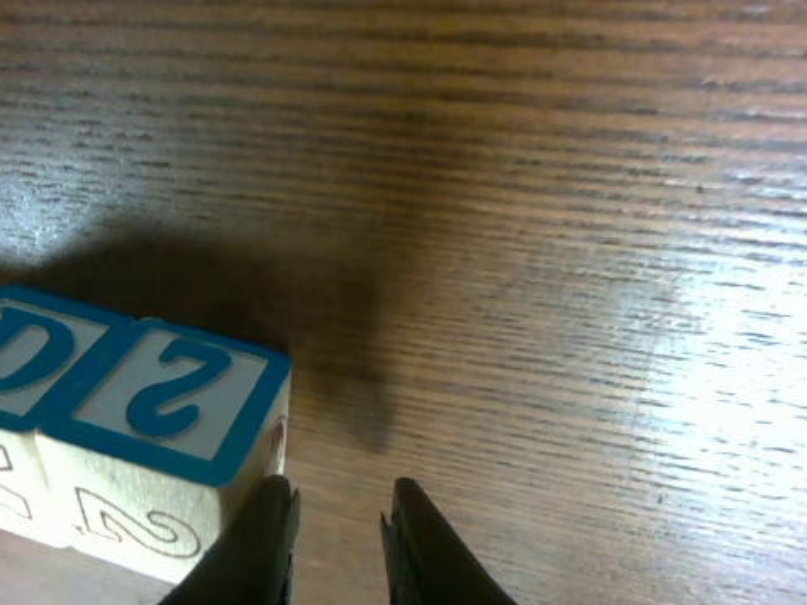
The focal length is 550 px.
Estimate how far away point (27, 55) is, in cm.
7.8
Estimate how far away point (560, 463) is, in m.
0.09
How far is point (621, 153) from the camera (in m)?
0.07
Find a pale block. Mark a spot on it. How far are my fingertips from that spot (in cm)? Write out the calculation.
Where the fingertips would meet: at (336, 505), depth ≈ 9.5 cm
Pale block: at (160, 449), depth ≈ 7.7 cm
Forward = object depth - fingertip depth = 7.7 - 9.5 = -1.8 cm
Right of the fingertips ≈ -2.5 cm
Down from the fingertips ≈ -1.4 cm
Straight-line distance = sqrt(forward^2 + right^2 + down^2) = sqrt((-1.8)^2 + (-2.5)^2 + (-1.4)^2) = 3.4 cm
